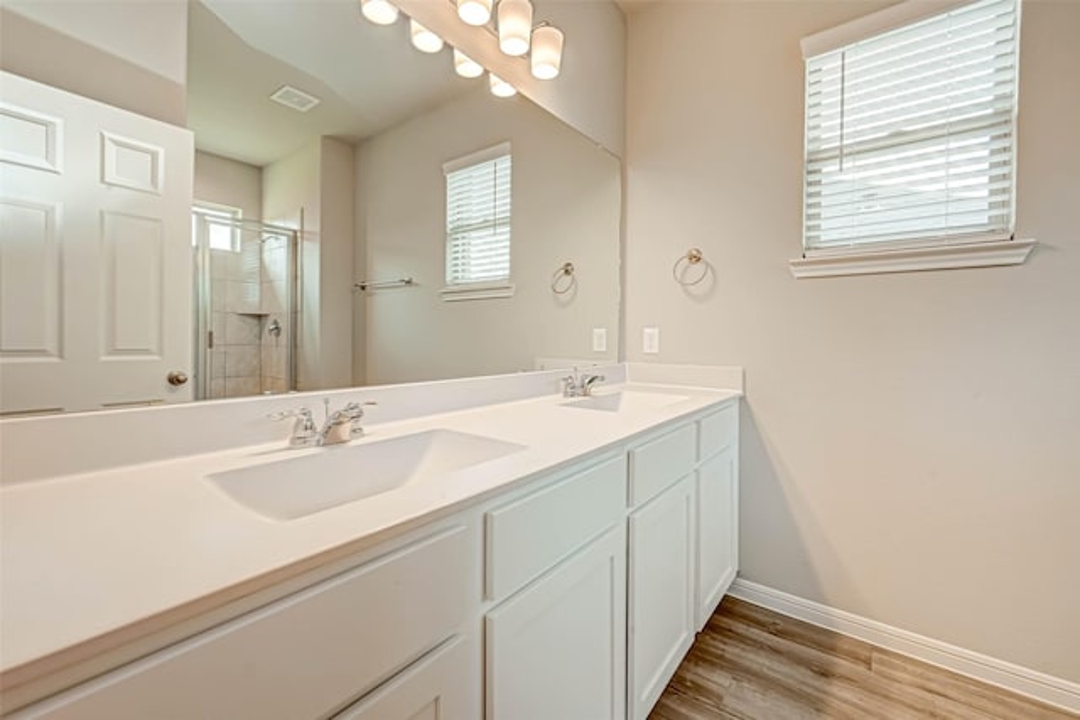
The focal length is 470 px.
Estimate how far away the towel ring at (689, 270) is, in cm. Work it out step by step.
Edge pixels: (676, 281), (704, 257)
Physical size ≈ 16.0 cm
Size in pixels = √((704 - 676)² + (281 - 257)²) = 37 px
Depth = focal length · physical size / size in pixels = 470 · 16.0 / 37 = 203.2 cm
